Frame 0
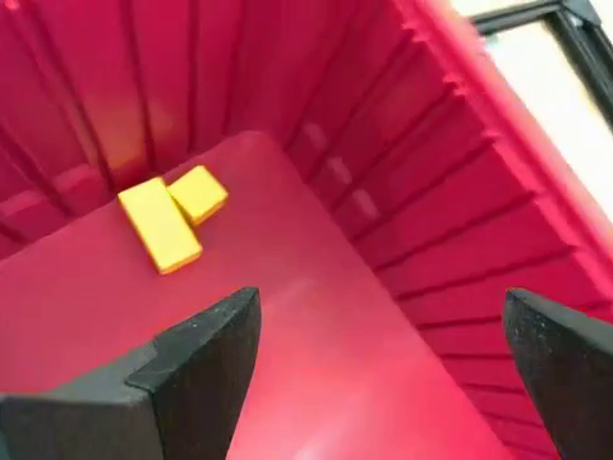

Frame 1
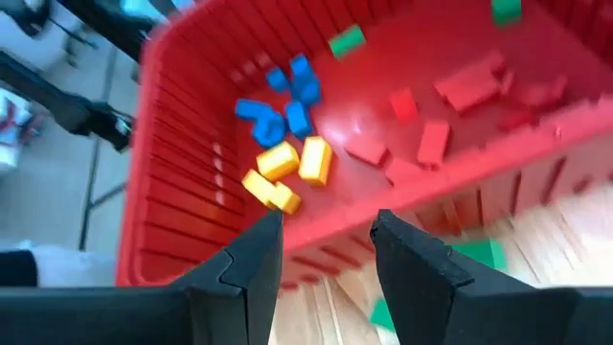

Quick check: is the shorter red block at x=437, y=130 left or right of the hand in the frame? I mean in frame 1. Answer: right
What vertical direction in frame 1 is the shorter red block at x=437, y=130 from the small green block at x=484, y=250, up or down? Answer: up
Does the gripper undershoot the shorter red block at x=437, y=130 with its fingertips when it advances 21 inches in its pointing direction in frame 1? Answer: no
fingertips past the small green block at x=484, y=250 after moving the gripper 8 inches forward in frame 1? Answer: yes
